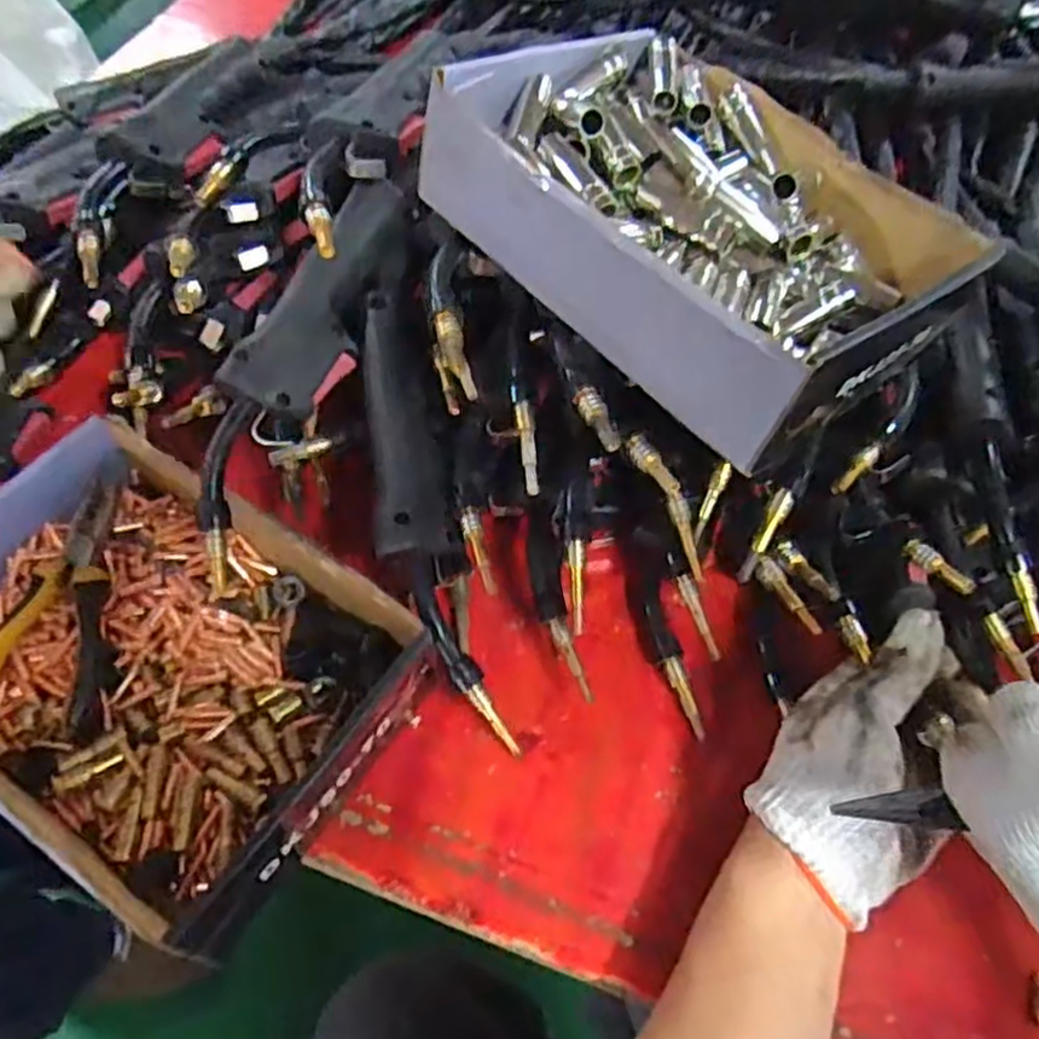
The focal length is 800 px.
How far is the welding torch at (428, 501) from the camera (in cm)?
44.5
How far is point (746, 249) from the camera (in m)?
0.367
